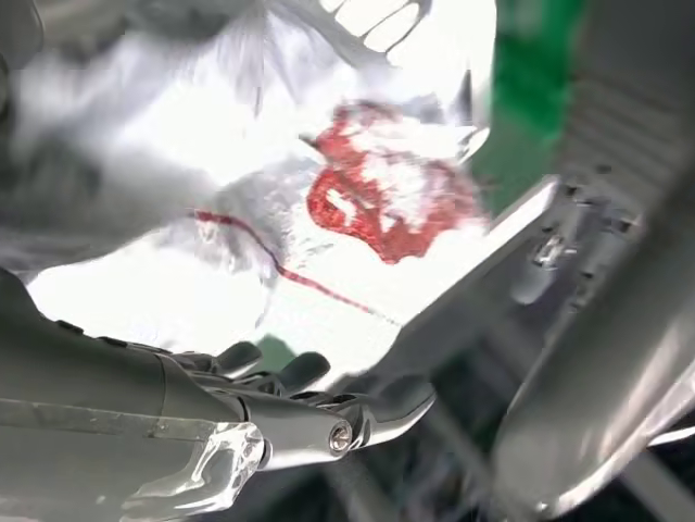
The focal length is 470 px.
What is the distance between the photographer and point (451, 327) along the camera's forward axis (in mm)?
2934

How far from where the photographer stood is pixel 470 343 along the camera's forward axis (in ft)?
9.730

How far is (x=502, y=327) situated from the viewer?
9.132 feet

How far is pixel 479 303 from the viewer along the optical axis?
2.852 metres

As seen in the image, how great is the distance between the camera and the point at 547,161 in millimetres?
701

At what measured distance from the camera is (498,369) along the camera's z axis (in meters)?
2.948
